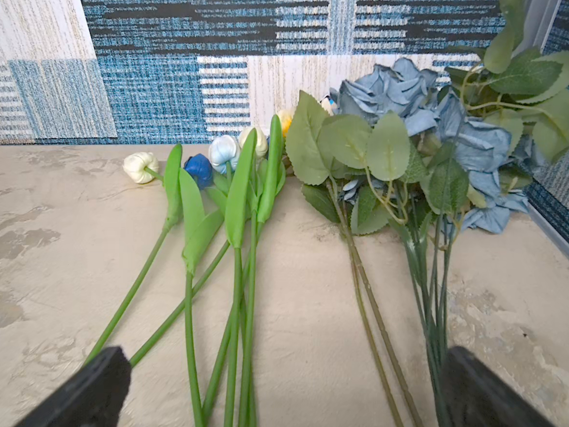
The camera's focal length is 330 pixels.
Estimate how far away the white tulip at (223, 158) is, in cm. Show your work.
Physical size: about 3.9 cm
Edge pixels: (223, 135), (223, 173)
Size in the image = 173 - 135 = 38 px
Depth = focal length * physical size / size in the image = 330 * 3.9 / 38 = 33.9 cm
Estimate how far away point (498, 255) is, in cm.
29.1
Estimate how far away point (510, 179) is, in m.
0.300
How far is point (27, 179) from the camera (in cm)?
40.3
